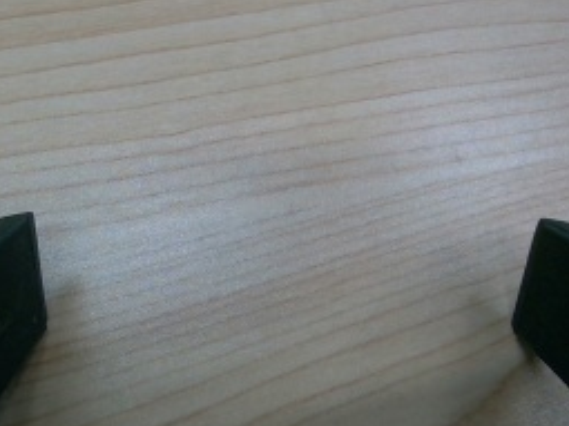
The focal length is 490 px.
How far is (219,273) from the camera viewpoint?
3.95 inches

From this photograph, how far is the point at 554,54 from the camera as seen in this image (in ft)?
0.444

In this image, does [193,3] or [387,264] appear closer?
[387,264]

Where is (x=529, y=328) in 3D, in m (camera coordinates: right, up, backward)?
(0.046, -0.022, -0.096)

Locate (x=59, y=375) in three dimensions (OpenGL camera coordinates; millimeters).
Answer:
(-43, -31, -88)

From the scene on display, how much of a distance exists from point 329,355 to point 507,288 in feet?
0.133

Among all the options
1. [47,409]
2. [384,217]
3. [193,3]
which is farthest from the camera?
[193,3]

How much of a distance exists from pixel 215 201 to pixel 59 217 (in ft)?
0.113

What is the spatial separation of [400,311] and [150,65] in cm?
8.4

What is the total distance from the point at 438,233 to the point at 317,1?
73 mm

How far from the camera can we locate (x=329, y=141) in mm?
117

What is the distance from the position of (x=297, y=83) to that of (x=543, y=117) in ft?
0.199

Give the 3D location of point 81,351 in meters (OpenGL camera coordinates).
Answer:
(-0.040, -0.027, -0.091)

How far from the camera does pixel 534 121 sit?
0.125 meters

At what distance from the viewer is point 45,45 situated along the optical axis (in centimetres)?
12.2

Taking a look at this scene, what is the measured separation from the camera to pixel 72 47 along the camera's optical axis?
0.401 ft

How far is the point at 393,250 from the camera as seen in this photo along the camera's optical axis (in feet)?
0.350

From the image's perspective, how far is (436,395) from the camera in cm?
9.5

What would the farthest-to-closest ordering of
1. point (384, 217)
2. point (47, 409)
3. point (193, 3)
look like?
point (193, 3), point (384, 217), point (47, 409)

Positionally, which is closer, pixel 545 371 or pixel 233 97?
pixel 545 371

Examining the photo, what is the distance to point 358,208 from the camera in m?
0.110
